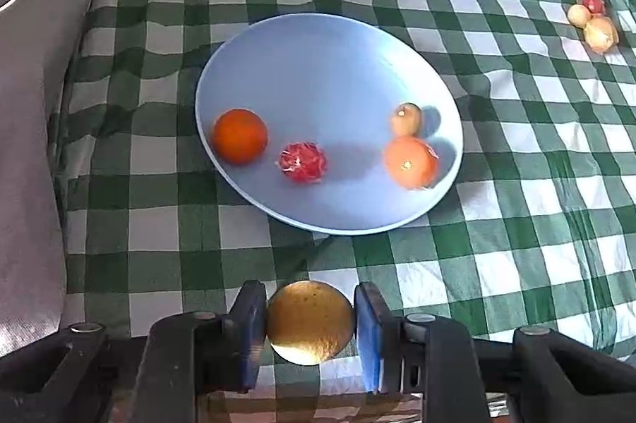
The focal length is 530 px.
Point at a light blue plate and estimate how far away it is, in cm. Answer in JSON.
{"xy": [328, 49], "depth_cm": 41.5}
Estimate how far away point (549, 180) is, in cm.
39.7
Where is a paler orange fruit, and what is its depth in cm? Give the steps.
Location: (411, 162)
Edge pixels: (389, 141), (430, 182)
Size in the image = √((430 - 389)² + (182 - 141)²) = 58 px
Physical size ≈ 4.0 cm
Depth = focal length × physical size / size in the image = 530 × 4.0 / 58 = 36.6 cm
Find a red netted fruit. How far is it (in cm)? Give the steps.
Location: (303, 162)
Edge pixels: (278, 163), (327, 163)
Size in the image = 327 - 278 = 49 px
Physical size ≈ 3.2 cm
Depth = focal length × physical size / size in the image = 530 × 3.2 / 49 = 34.6 cm
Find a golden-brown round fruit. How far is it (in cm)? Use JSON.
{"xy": [310, 322], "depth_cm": 13.3}
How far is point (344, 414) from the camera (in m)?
0.310
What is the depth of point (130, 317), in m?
0.288
